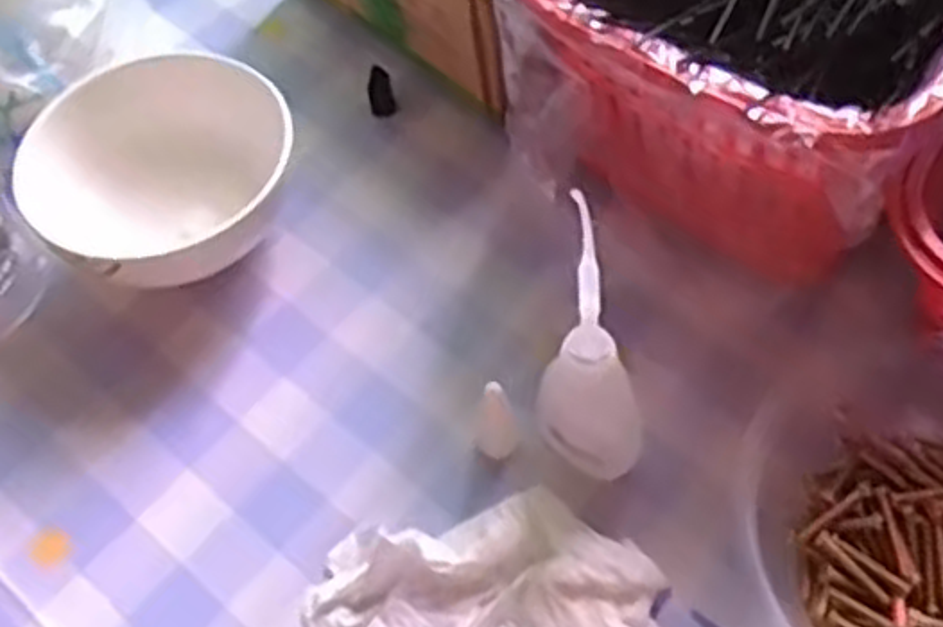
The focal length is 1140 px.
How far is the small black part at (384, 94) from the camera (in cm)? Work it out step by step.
Endpoints: (374, 64), (386, 118)
Physical span ≈ 2.2 cm
Span in the image = √((386 − 374)² + (118 − 64)²) = 55 px
Depth = focal length × physical span ÷ span in the image = 1140 × 2.2 ÷ 55 = 45.6 cm
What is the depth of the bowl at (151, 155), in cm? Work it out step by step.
Endpoints: (11, 170), (287, 170)
Physical span ≈ 9.7 cm
Span in the image = 287 − 11 = 276 px
Depth = focal length × physical span ÷ span in the image = 1140 × 9.7 ÷ 276 = 40.1 cm
